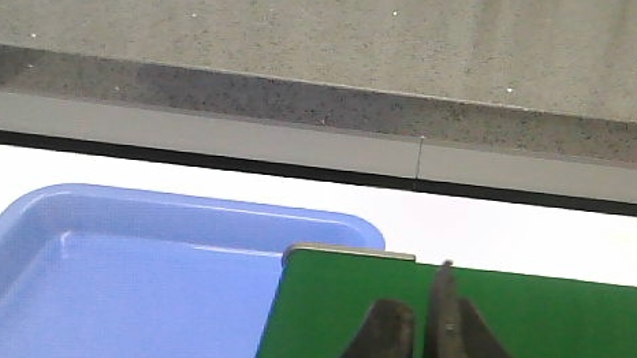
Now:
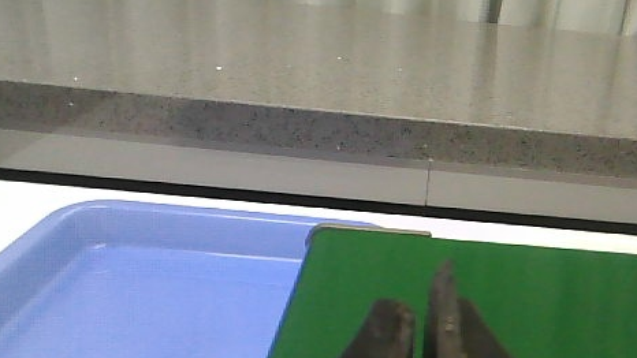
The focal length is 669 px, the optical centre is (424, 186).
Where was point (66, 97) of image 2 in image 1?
[24, 59]
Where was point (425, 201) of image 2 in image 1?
[416, 174]
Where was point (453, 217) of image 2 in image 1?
[445, 193]
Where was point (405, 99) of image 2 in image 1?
[397, 62]
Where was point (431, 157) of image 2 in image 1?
[423, 135]
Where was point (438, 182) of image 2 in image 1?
[429, 158]
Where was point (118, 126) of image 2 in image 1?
[84, 90]
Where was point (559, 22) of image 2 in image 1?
out of view
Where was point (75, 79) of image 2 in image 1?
[34, 37]
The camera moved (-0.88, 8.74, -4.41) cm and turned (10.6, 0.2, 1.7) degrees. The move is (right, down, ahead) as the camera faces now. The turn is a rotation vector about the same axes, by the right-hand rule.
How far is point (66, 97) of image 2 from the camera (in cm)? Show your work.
In image 1: (24, 59)
Lens distortion: small
Without the rotation = (24, 59) rotated by (-10.6, -0.2, -1.7) degrees = (26, 196)
Shift in y = 196 - 97 = 99 px
Pixels from centre = 196 - 186 = 10 px
Depth = (focal length × move down - pixels from centre × move ahead) / shift = (669 × 8.74 - 10 × (-4.41)) / 99 = (5847.06 - (-44.1)) / 99 = 5891.16 / 99 = 59.5 cm
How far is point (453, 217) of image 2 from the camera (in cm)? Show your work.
In image 1: (445, 193)
Lens distortion: small
Without the rotation = (445, 193) rotated by (-10.6, -0.2, -1.7) degrees = (445, 318)
Shift in y = 318 - 217 = 101 px
Pixels from centre = 318 - 186 = 132 px
Depth = (focal length × move down - pixels from centre × move ahead) / shift = (669 × 8.74 - 132 × (-4.41)) / 101 = (5847.06 - (-582.12)) / 101 = 6429.18 / 101 = 63.7 cm
